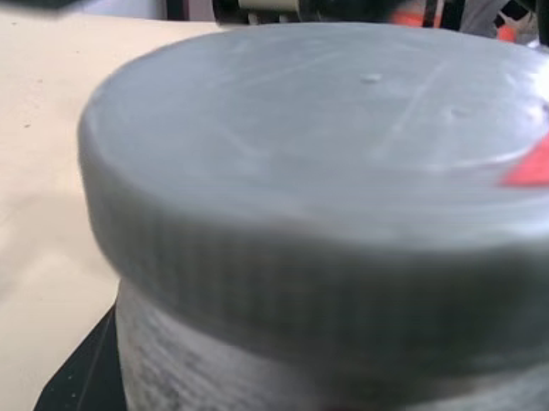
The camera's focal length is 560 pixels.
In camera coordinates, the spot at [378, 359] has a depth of 2.1 inches.
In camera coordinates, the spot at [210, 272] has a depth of 2.1 inches.
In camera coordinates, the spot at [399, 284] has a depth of 1.9 inches.
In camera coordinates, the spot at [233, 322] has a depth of 2.2 inches.
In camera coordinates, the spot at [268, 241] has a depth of 2.0 inches.
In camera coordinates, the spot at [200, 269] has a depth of 2.2 inches.
